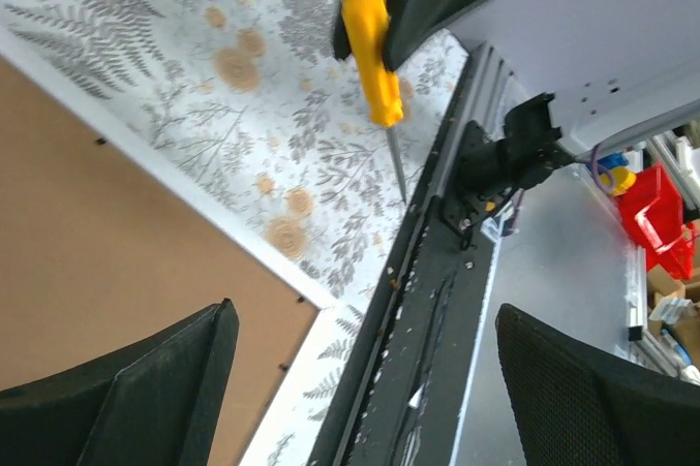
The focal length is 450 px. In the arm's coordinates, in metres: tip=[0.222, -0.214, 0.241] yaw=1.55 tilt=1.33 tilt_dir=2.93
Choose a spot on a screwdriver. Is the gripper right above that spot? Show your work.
Screwdriver: at (362, 30)
Spot straight below the gripper: (168, 374)
Gap right in the picture ≈ -0.014 m (measured parallel to the ground, though from here the point appears right of the landing spot)
Gap up in the picture ≈ 0.103 m
Picture right, in the arm's axes = (cos(yaw), sin(yaw)) = (cos(1.55), sin(1.55)) = (0.021, 1.000)
Picture up, in the arm's axes = (-sin(yaw), cos(yaw)) = (-1.000, 0.021)
Move = gap right × picture right + gap up × picture up = -0.014 × (0.021, 1.000) + 0.103 × (-1.000, 0.021) = (-0.103, -0.012) m
New position = tip + move = (0.222, -0.214) + (-0.103, -0.012) = (0.119, -0.226) m
Length of the move = √((-0.103)² + (-0.012)²) = 0.104 m
Lined up (within 0.02 m)? 0.104 ≥ 0.02, so no
